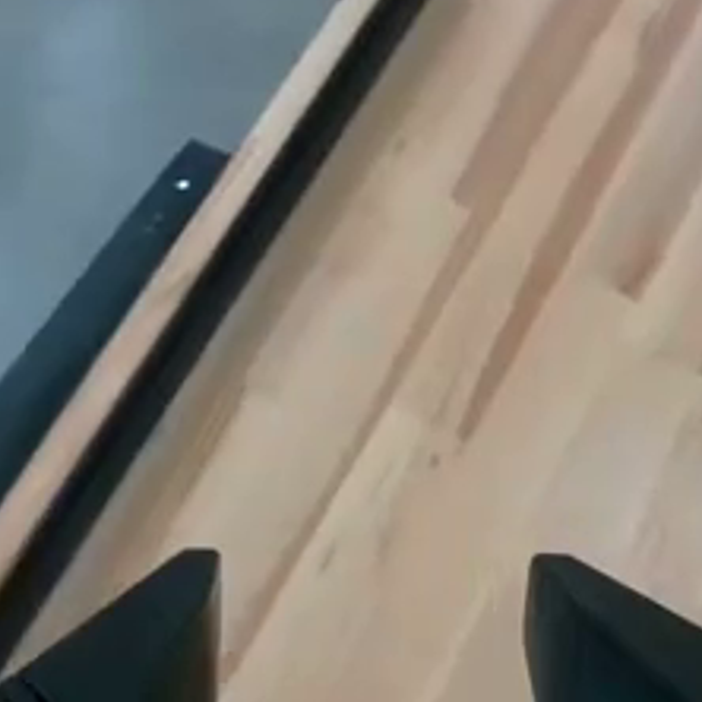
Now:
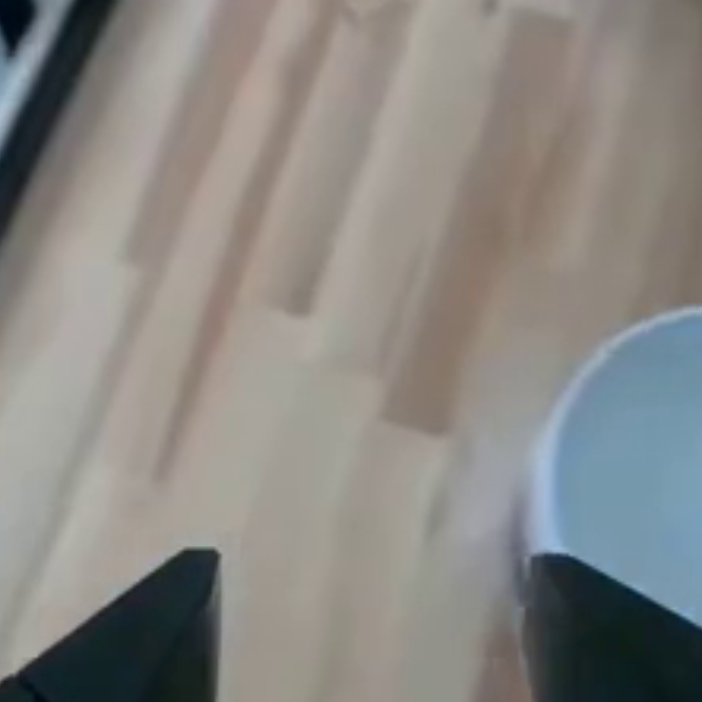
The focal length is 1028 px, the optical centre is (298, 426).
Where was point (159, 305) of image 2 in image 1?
[485, 252]
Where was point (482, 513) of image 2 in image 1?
out of view
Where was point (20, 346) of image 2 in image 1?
[335, 266]
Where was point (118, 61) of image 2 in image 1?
out of view
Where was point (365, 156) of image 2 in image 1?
out of view
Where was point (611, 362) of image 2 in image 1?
out of view
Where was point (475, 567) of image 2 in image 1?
out of view
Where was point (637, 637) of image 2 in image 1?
on the gripper
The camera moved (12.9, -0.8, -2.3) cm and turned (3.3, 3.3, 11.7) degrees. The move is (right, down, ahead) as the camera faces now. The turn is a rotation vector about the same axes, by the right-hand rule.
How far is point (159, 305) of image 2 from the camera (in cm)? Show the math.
Match in image 1: (485, 252)
Lens distortion: small
With the camera's turn undone = (485, 252) rotated by (-3.3, -3.3, -11.7) degrees = (391, 285)
Shift in x = 391 - 159 = 232 px
Pixels from centre = 391 - 298 = 93 px
Depth = (focal length * move right - pixels from centre * move ahead) / shift = (1028 * 12.9 - 93 * (-2.3)) / 232 = (13261.2 - (-213.9)) / 232 = 13475.1 / 232 = 58.1 cm
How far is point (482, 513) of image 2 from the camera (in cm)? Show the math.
Match in image 1: out of view, so can't triangulate
Estimated depth ~ 53.2 cm
